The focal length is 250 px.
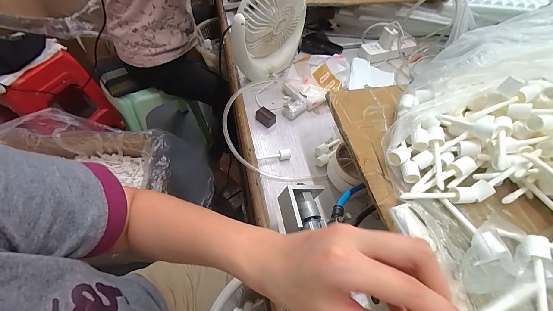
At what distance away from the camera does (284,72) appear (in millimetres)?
636

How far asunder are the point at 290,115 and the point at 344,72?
0.544 ft

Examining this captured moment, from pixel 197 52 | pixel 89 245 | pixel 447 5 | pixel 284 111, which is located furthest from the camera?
pixel 197 52

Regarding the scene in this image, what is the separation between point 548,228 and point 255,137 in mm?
427

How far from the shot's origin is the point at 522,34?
12.16 inches

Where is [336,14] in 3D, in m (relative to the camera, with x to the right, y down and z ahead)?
(0.184, -0.436, 0.785)

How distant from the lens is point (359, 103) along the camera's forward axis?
1.289 ft

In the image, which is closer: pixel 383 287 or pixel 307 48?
pixel 383 287

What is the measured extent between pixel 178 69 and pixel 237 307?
784 mm

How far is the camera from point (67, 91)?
4.661 feet

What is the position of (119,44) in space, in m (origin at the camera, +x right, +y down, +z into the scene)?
(-0.513, -0.364, 0.830)

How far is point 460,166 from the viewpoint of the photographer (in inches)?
11.60

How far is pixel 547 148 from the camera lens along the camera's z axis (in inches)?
10.96

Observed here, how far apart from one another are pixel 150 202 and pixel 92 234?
0.06 metres

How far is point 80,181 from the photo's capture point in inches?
9.29

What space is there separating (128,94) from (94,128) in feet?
0.57

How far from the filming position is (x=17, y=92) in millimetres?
912

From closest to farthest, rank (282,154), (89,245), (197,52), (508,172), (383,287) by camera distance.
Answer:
1. (383,287)
2. (89,245)
3. (508,172)
4. (282,154)
5. (197,52)

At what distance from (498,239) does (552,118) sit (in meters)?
0.15

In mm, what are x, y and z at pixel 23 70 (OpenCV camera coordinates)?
(-955, -319, 959)

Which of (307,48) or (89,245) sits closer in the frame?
(89,245)

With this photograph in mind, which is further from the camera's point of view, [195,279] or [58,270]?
[195,279]

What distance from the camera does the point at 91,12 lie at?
1250 millimetres
